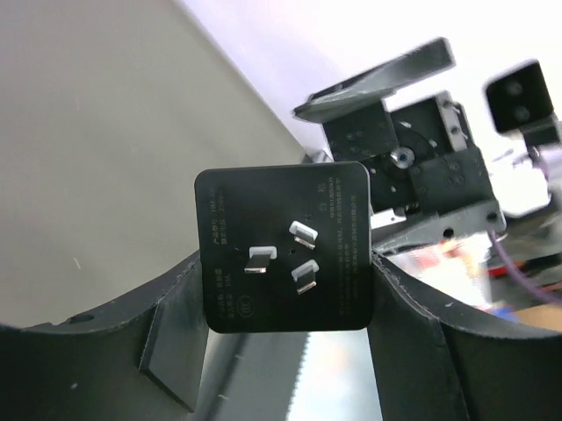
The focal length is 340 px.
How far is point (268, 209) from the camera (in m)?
0.117
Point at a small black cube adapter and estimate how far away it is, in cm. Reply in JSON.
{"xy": [297, 218], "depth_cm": 11.6}
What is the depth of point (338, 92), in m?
0.214
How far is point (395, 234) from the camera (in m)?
0.220
